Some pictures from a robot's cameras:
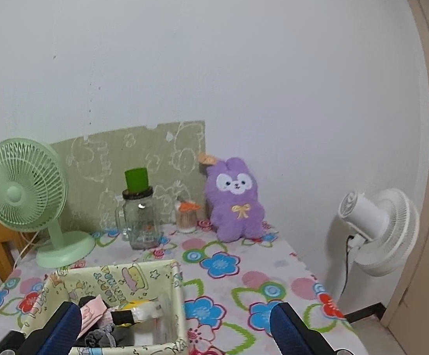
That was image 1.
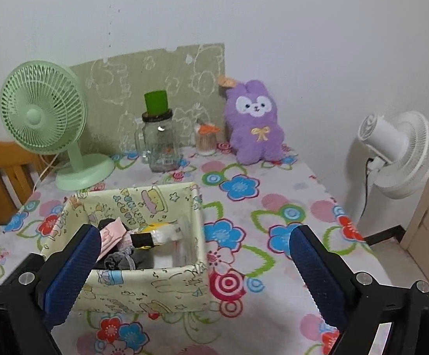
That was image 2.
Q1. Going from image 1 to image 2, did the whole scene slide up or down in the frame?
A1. up

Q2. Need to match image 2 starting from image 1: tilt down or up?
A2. down

